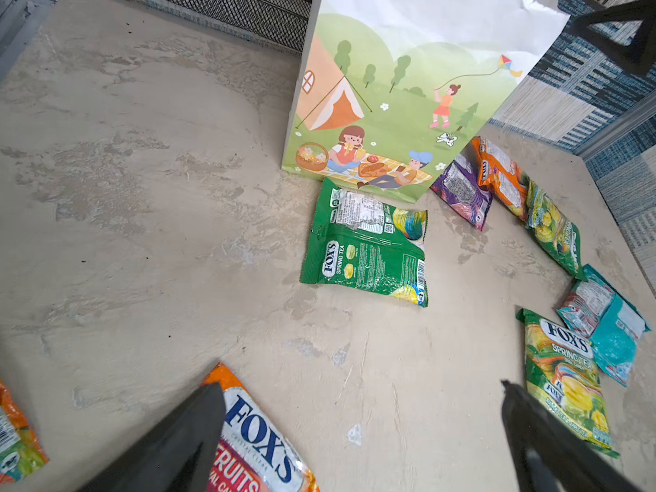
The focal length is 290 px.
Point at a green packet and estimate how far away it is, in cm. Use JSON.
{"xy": [367, 236], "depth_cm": 37.1}
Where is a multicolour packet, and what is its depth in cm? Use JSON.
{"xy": [257, 471], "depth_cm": 22.1}
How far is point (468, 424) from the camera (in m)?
0.342
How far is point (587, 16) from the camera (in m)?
0.308
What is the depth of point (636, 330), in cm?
48.8
